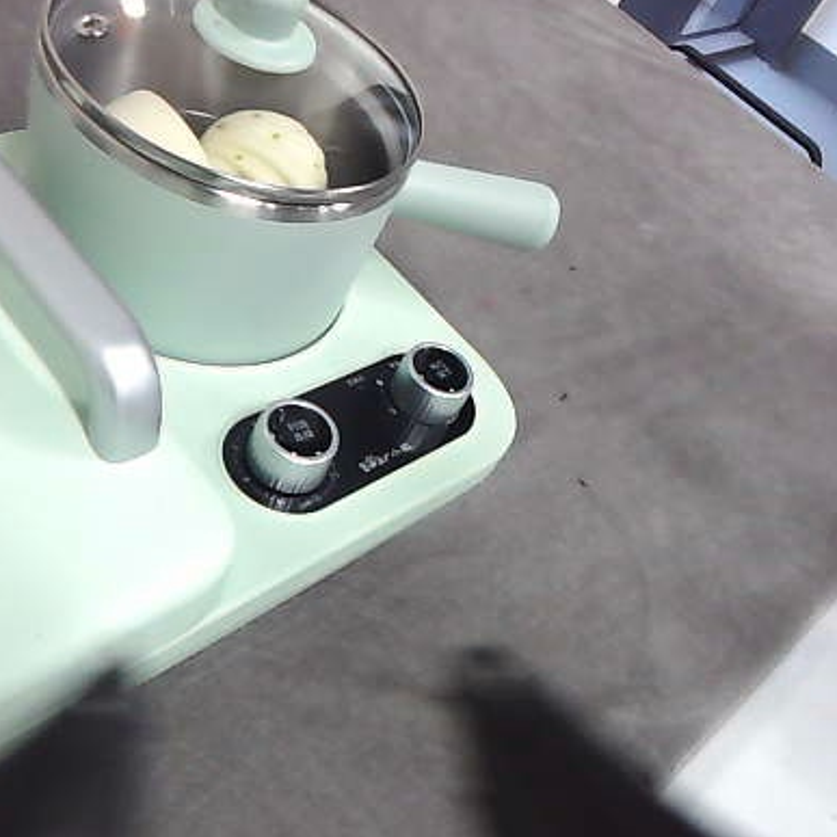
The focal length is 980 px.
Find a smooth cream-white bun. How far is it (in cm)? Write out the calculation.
Position in the image: (254, 145)
Edges: (202, 136), (323, 156)
Apparent span = sqrt((323 - 202)**2 + (156 - 136)**2) = 123 px
Real span ~ 5.0 cm
Distance = focal length * real span / apparent span = 980 * 5.0 / 123 = 39.8 cm
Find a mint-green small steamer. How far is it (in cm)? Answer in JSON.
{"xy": [234, 269], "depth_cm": 37.1}
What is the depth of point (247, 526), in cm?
36.7
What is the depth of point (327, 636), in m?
0.42
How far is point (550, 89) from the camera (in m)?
0.80
